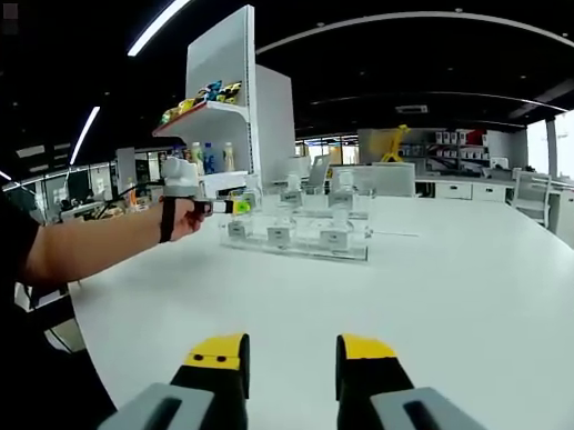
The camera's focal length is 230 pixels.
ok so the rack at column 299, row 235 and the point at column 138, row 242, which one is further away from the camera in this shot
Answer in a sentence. Comparing the rack at column 299, row 235 with the point at column 138, row 242, the object at greater depth is the rack at column 299, row 235.
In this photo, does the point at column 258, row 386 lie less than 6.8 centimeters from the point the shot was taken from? No
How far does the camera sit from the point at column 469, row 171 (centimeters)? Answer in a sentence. The point at column 469, row 171 lies at roughly 416.4 centimeters from the camera.
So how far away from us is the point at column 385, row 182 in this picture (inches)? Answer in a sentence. The point at column 385, row 182 is at a depth of 44.9 inches.
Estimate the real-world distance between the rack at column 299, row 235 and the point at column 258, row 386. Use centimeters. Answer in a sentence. As the crow flies, the rack at column 299, row 235 to the point at column 258, row 386 is 31.1 centimeters.
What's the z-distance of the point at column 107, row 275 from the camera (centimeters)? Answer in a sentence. The distance from the camera to the point at column 107, row 275 is 38.0 centimeters.
